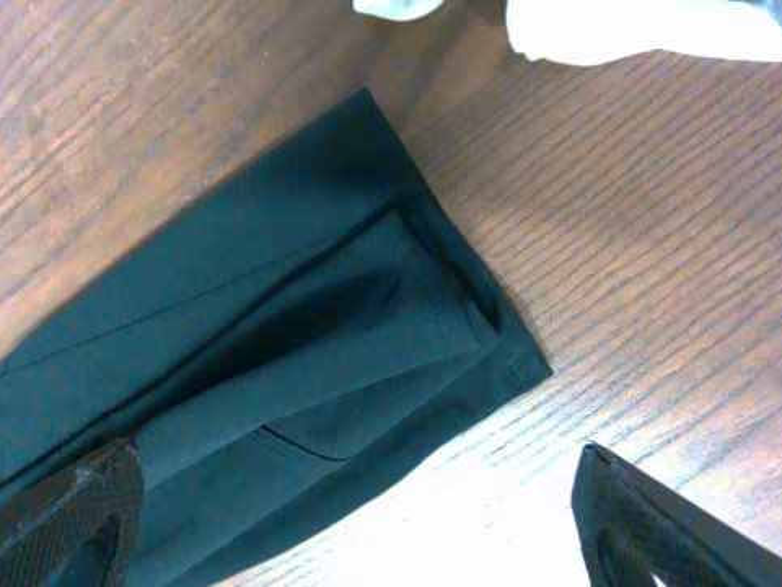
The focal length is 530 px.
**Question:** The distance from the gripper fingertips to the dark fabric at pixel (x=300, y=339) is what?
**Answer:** 119 millimetres

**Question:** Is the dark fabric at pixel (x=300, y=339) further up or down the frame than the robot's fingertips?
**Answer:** up

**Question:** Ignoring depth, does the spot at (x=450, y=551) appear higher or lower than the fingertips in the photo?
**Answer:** lower

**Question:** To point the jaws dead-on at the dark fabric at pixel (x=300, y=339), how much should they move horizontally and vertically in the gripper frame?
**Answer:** 24 millimetres left; 34 millimetres down

